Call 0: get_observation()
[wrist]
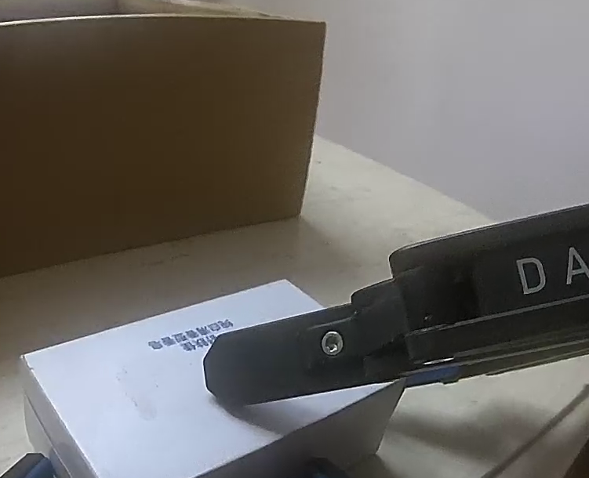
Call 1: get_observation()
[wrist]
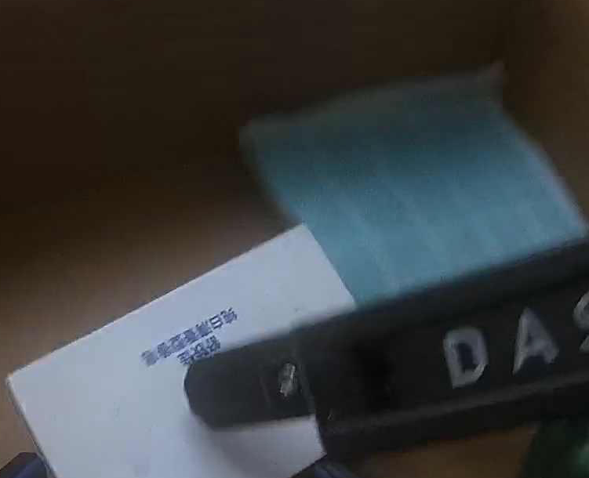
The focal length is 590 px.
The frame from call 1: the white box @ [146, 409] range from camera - 13.3 cm.
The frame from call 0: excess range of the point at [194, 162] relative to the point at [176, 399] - 16.3 cm.
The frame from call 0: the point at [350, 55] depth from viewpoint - 81.2 cm.
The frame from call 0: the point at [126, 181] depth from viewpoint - 27.6 cm.
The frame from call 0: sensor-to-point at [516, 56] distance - 64.9 cm.
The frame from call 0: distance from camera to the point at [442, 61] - 71.9 cm.
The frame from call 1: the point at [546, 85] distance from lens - 30.4 cm.
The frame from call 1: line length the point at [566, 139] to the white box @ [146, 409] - 27.2 cm.
